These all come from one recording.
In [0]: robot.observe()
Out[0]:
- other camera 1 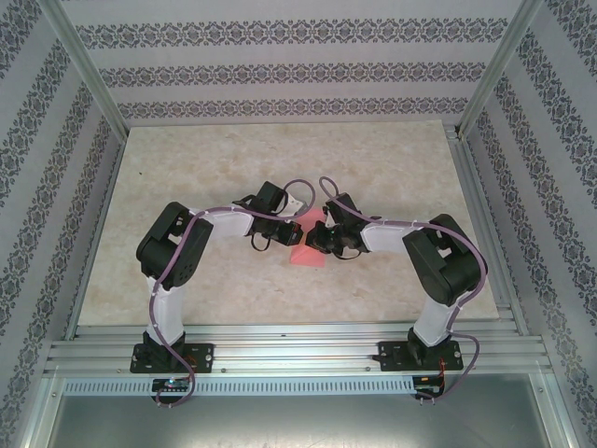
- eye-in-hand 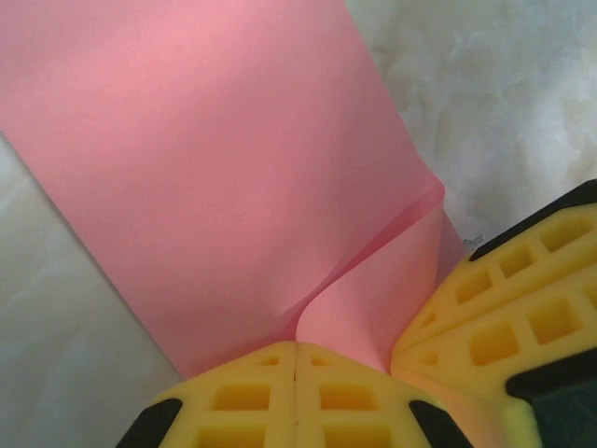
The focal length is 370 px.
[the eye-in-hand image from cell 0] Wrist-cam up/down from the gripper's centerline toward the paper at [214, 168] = up
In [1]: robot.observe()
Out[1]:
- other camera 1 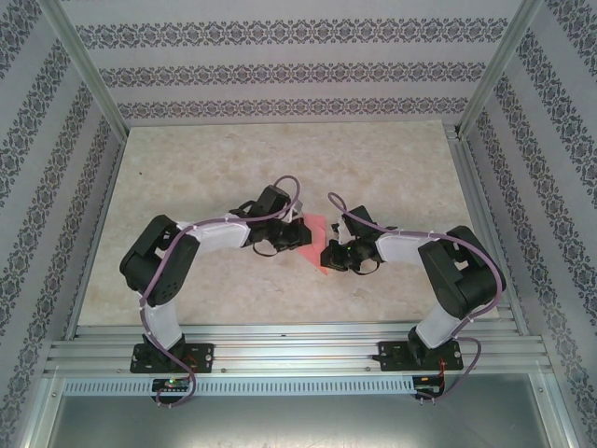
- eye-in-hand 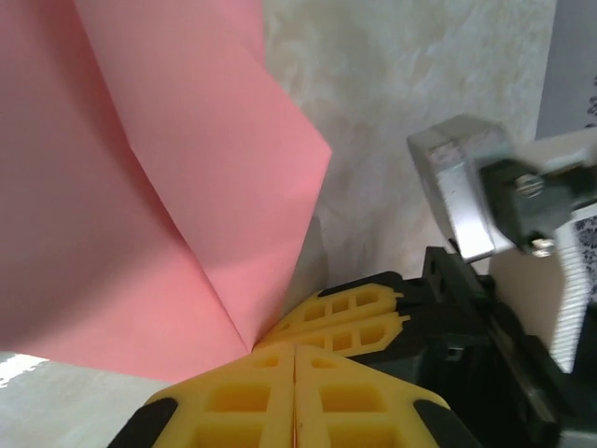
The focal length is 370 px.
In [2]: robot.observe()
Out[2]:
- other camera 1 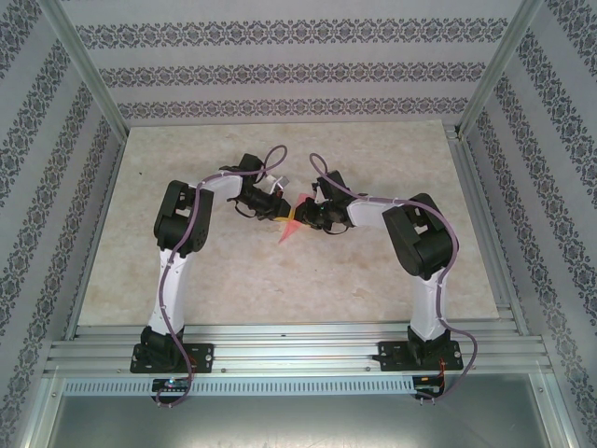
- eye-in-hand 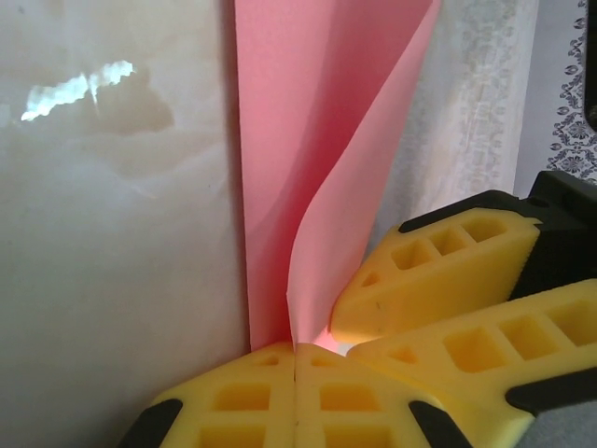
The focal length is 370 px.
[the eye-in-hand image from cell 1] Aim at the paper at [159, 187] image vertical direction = up
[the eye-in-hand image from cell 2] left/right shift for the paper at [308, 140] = right by 3 millimeters
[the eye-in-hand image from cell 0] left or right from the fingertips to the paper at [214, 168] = left
